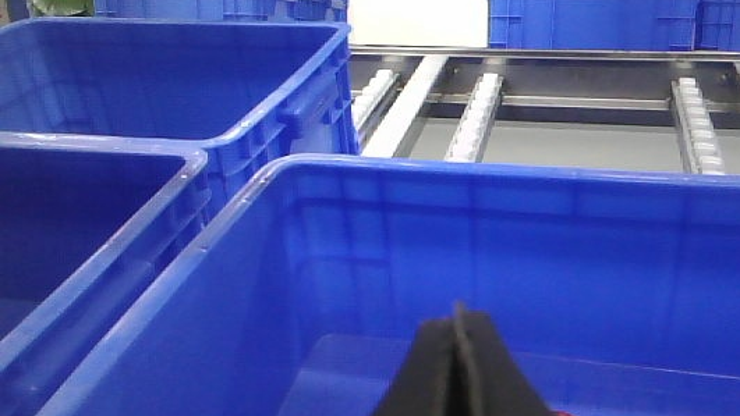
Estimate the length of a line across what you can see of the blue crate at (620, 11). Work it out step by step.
True span ~ 41.9 cm
Opposite edges: (489, 13), (696, 13)
Span in pixels = 696 - 489 = 207 px
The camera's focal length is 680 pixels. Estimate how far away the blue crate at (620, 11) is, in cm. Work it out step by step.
Depth = focal length * true span / span in pixels = 680 * 41.9 / 207 = 137.6 cm
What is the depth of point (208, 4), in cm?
157.8
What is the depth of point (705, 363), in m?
0.498
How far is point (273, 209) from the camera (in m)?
0.471
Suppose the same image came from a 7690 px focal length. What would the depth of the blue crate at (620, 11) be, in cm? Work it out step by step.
Depth = focal length * true span / span in pixels = 7690 * 41.9 / 207 = 1556.6 cm
